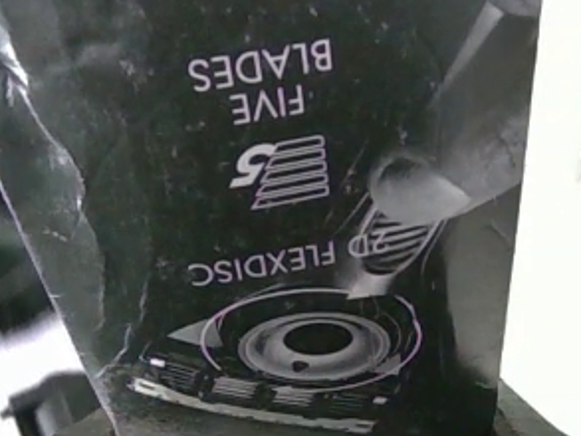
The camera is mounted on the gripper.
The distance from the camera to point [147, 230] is 8 cm.
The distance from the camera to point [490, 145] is 8 cm.
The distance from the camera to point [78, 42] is 7 cm.
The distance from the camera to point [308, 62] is 8 cm.
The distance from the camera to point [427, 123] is 8 cm.
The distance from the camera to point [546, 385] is 24 cm.
